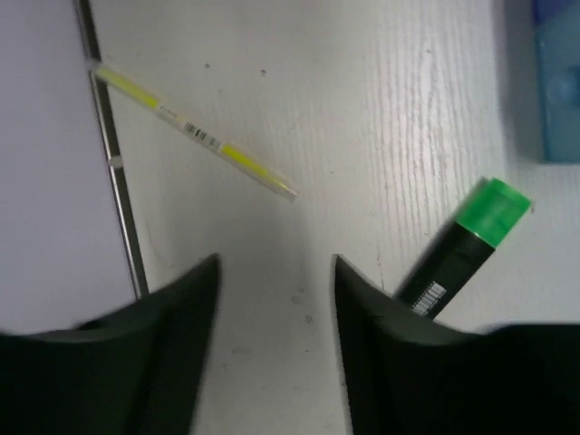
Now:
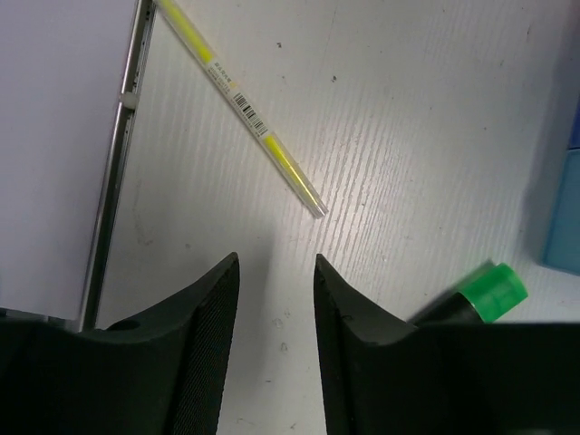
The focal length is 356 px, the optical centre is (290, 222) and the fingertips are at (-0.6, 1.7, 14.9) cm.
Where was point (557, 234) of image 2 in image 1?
[549, 126]
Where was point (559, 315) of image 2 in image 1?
out of view
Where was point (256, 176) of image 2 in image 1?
[232, 184]
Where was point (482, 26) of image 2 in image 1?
out of view
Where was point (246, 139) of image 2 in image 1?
[210, 156]
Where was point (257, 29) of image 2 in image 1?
[184, 61]
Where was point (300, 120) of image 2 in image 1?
[249, 120]
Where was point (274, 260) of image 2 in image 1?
[270, 249]
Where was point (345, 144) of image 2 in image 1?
[296, 124]
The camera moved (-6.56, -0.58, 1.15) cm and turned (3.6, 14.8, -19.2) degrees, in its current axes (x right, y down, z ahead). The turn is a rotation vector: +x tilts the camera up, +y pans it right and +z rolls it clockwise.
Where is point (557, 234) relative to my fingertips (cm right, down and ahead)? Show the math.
Match in image 1: (549, 126)
Lens distortion: small
Without the rotation = (549, 126) rotated by (-3.6, -14.8, 19.2) degrees = (439, 224)
Parallax in x = 439 - 557 = -118 px
Pixels from centre = 439 - 290 = 149 px
Depth = (focal length · move right - pixels from centre · move ahead) / parallax = (356 · (-6.56) - 149 · 1.15) / (-118) = (-2335.36 - 171.35) / (-118) = -2506.71 / (-118) = 21.2 cm
Right of the camera ≈ 16.1 cm
Down from the camera ≈ 0.7 cm
From the fingertips = (right, down, depth) - fingertips = (16.1, 0.7, 21.2) - (-0.6, 1.7, 14.9) = (16.7, -1.0, 6.3) cm
Between the fingers? no
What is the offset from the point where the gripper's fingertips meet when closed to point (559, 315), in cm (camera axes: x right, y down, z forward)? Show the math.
Match in image 1: out of view, so can't triangulate
Depth by eye ≈ 22.5 cm
Right of the camera ≈ 17.3 cm
Down from the camera ≈ 6.0 cm
From the fingertips = (right, down, depth) - fingertips = (17.3, 6.0, 22.5) - (-0.6, 1.7, 14.9) = (17.9, 4.3, 7.6) cm
Between the fingers? no
